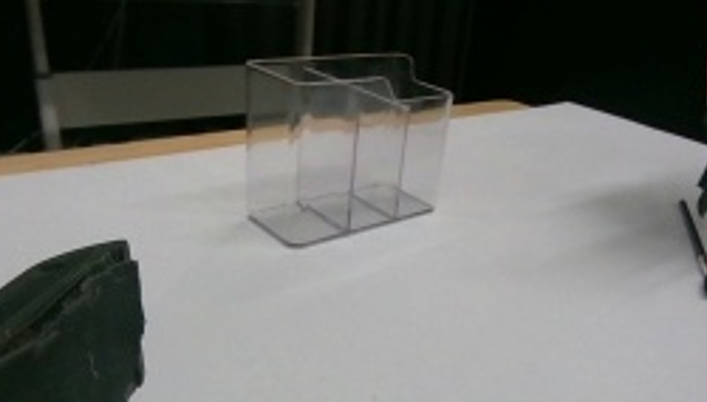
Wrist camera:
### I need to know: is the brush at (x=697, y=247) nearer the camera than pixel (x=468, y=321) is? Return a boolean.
False

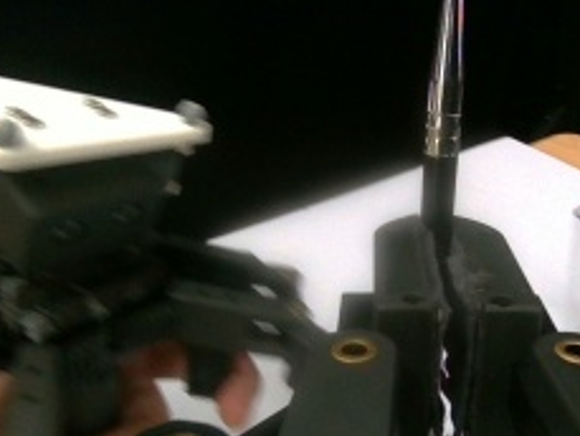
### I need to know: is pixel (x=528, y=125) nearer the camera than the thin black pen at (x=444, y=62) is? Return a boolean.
False

